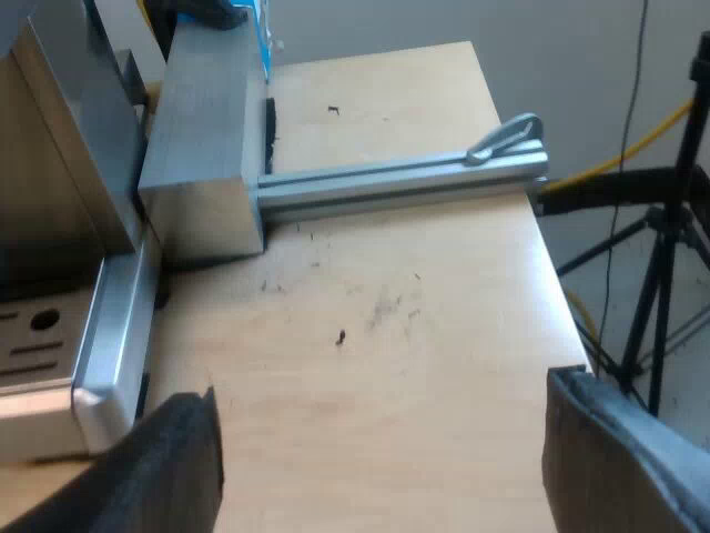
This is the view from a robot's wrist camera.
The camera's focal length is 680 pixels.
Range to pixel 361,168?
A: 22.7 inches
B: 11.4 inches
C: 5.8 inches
A
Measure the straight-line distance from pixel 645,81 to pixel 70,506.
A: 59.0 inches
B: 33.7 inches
A
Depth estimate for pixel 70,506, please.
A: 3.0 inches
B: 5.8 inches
A
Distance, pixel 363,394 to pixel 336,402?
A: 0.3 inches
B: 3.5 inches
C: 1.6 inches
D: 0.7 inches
D
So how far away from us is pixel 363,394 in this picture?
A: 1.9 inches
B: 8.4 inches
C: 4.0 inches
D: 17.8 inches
D
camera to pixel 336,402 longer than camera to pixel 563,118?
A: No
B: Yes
A
